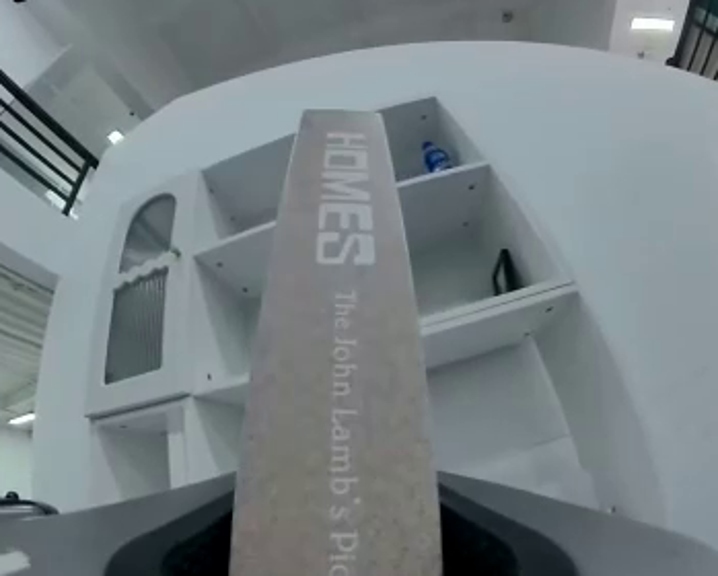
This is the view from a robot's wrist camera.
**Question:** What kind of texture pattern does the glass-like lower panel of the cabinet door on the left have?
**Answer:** Vertical ridges

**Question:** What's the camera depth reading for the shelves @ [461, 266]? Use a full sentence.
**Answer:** The range from the camera to the shelves @ [461, 266] is 785 millimetres.

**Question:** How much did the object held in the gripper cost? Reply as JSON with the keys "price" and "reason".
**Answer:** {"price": null, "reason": "The photo can't show what it cost."}

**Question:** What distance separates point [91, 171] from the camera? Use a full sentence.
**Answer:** Point [91, 171] is at a depth of 2103 millimetres.

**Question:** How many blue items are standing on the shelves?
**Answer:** Just one

